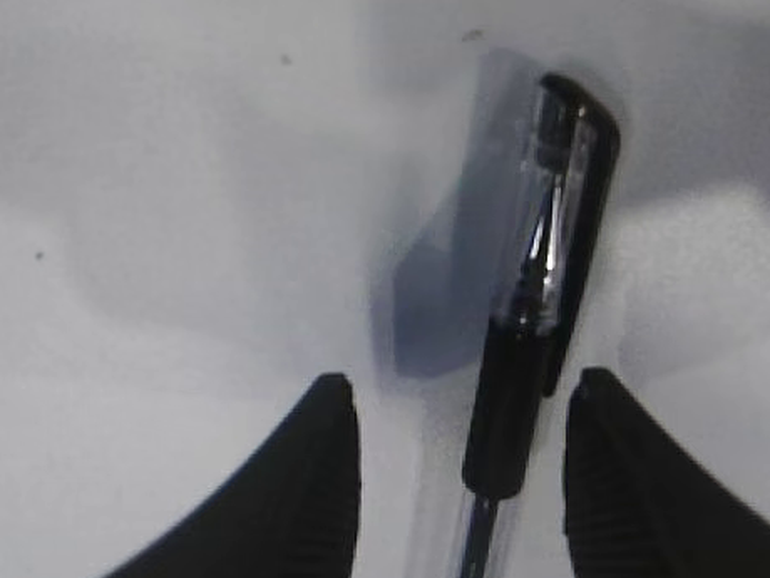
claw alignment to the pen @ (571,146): right 0.6 in, up 1.4 in
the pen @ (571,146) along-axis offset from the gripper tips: 0.2 in
